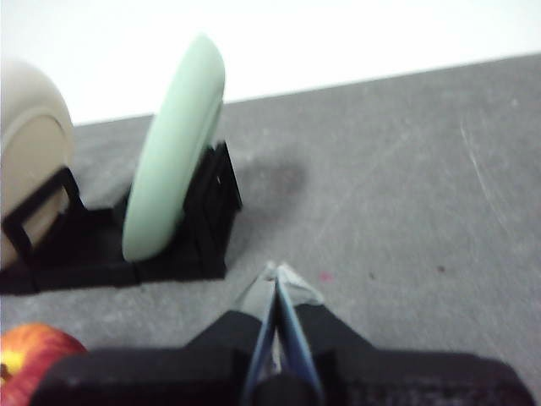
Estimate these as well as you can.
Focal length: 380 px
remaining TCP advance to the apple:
0.05 m
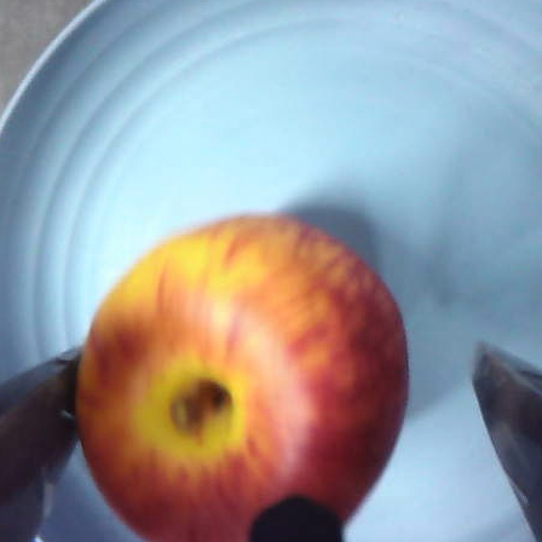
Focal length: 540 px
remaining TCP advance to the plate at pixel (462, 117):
0.03 m
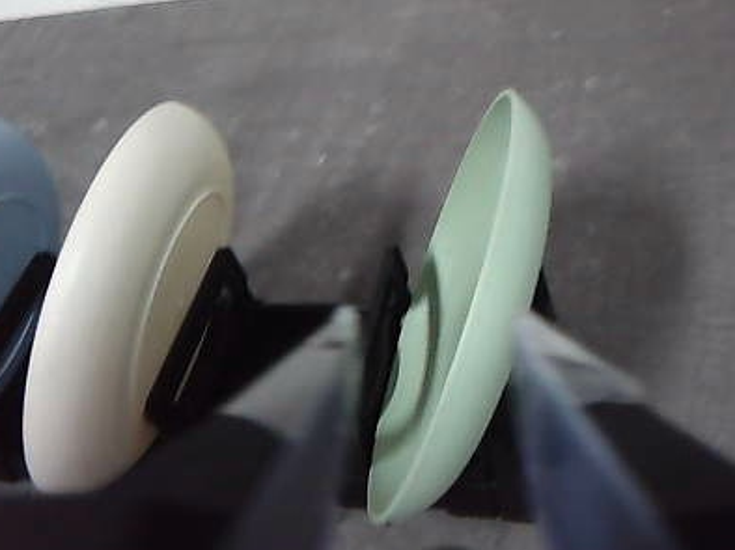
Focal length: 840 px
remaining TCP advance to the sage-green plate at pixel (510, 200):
0.16 m
